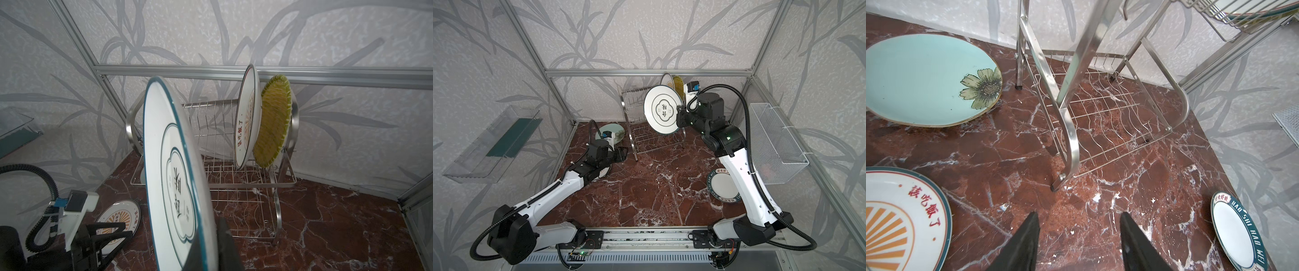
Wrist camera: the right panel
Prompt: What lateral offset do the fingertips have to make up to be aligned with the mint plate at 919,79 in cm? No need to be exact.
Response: Left by 28 cm

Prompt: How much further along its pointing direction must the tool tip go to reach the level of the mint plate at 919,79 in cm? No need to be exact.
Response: 22 cm

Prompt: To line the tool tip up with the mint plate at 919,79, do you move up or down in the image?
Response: Up

